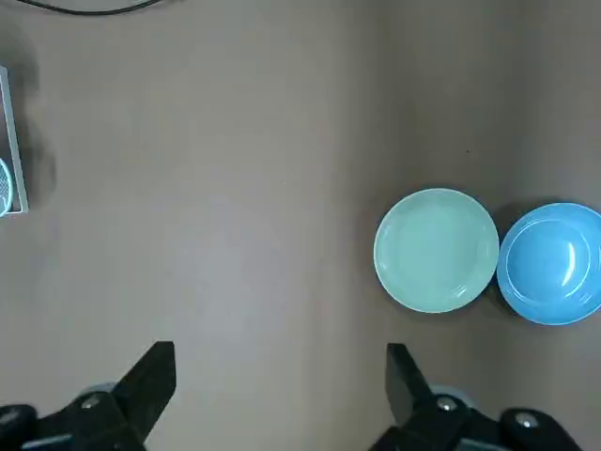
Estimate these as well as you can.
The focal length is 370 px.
On a centred gripper, which side is a bumper pad against the green plate at [437, 239] least needed, left or right?
=> left
If the green plate at [437, 239] were slid sideways to the nearer side edge of the photo, which edge would it reach, right or left?
=> right
